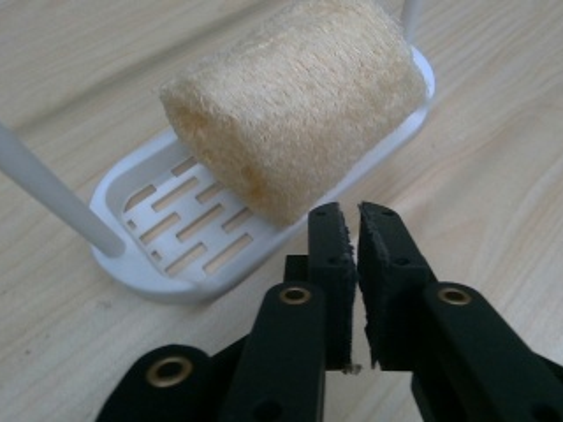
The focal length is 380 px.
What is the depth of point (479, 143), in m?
0.182
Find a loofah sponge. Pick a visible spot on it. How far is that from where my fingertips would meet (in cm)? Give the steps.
Where the fingertips would meet: pixel (349, 236), depth ≈ 11.4 cm
Loofah sponge: pixel (287, 102), depth ≈ 12.0 cm
Forward = object depth - fingertip depth = 12.0 - 11.4 = 0.6 cm
Right of the fingertips ≈ -1.9 cm
Down from the fingertips ≈ -4.1 cm
Total distance = √(forward² + right² + down²) = √(0.6² + (-1.9)² + (-4.1)²) = 4.6 cm
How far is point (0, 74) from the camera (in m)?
0.192
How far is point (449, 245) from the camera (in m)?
0.158
